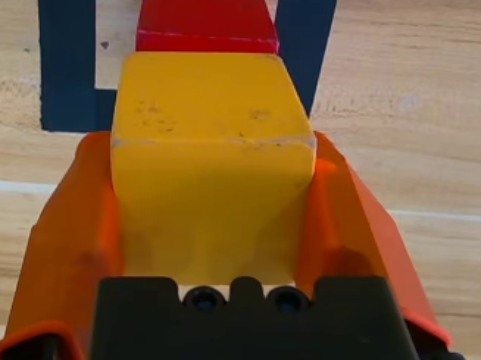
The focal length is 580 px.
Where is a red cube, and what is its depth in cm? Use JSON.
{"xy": [178, 18], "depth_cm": 16.9}
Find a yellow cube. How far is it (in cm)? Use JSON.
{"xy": [212, 130], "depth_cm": 11.6}
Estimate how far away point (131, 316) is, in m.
0.08
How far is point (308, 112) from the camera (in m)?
0.22
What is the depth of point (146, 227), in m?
0.12
